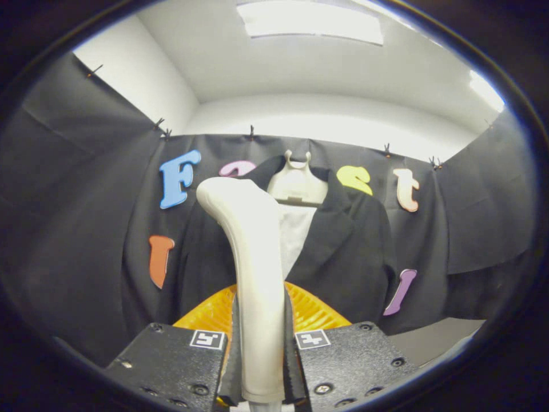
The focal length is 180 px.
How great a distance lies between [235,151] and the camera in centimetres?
96.1

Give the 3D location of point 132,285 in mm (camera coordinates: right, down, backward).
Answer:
(-672, 437, -599)

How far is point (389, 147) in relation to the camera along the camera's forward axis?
966 mm

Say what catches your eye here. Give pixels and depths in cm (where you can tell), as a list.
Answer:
- white hanger [297, 182]
- black jacket [351, 252]: 27.6 cm
- cream-white garment steamer [250, 252]: 11.7 cm

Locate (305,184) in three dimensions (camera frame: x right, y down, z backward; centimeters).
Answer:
(6.0, -4.7, -34.7)

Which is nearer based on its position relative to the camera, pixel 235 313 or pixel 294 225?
pixel 235 313

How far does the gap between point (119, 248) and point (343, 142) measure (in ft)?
4.502

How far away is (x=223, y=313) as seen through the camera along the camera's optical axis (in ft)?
0.277

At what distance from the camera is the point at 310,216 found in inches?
11.81

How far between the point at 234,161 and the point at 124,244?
2.467 feet

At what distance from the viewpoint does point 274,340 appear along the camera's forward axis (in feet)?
0.260

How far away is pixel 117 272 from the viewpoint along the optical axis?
554 millimetres

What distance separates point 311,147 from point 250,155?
0.343 meters

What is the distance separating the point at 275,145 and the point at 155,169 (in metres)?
0.689

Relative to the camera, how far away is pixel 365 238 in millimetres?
292

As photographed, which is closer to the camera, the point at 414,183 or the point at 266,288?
the point at 266,288

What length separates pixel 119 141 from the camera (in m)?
0.581

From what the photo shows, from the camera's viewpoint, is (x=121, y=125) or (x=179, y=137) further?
(x=179, y=137)
